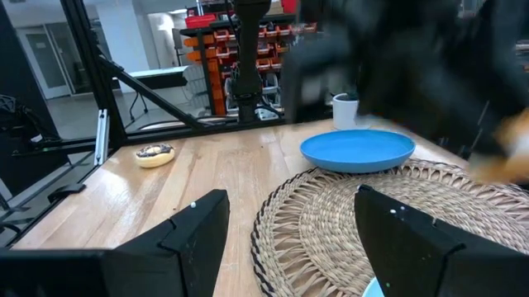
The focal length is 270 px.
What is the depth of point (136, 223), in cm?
39.4
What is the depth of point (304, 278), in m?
0.268
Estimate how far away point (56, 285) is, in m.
0.035
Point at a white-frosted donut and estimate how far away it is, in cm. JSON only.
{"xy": [154, 155], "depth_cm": 57.7}
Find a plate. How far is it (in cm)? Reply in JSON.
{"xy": [348, 151], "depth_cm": 51.7}
